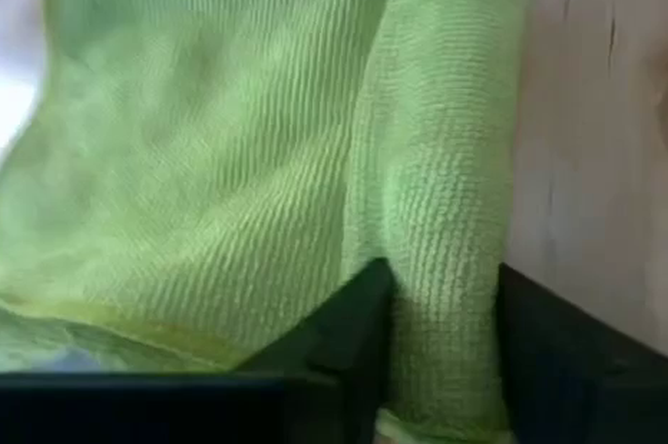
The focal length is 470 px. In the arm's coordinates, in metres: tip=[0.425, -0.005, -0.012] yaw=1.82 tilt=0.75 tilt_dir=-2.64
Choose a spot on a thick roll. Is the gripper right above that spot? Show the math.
Thick roll: pixel (433, 186)
Spot straight below the gripper: (445, 284)
Gap right in the picture ≈ 0.001 m
Gap up in the picture ≈ 0.016 m
Picture right, in the arm's axes = (cos(yaw), sin(yaw)) = (cos(1.82), sin(1.82)) = (-0.247, 0.969)
Picture up, in the arm's axes = (-sin(yaw), cos(yaw)) = (-0.969, -0.247)
Move = gap right × picture right + gap up × picture up = 0.001 × (-0.247, 0.969) + 0.016 × (-0.969, -0.247) = (-0.016, -0.003) m
New position = tip + move = (0.425, -0.005) + (-0.016, -0.003) = (0.409, -0.008) m
Distance to move = √((-0.016)² + (-0.003)²) = 0.016 m
Lined up (within 0.02 m)? 0.016 < 0.02, so yes
